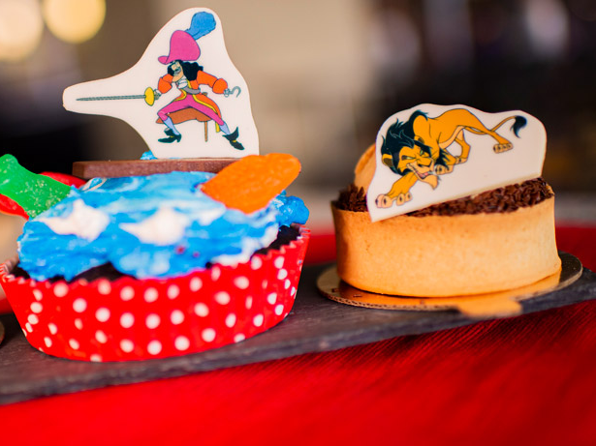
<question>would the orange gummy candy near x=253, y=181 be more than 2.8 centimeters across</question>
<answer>nope</answer>
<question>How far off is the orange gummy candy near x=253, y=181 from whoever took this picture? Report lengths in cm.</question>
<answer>I'd say 27.7 centimeters.</answer>
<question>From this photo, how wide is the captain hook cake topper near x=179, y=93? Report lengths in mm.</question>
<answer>It's about 55 millimeters across.</answer>
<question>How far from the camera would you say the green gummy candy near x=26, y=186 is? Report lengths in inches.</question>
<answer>Estimated at 11.7 inches.</answer>
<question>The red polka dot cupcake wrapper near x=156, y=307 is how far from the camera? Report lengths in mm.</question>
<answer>About 268 millimeters.</answer>
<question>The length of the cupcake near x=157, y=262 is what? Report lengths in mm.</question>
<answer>around 84 millimeters</answer>
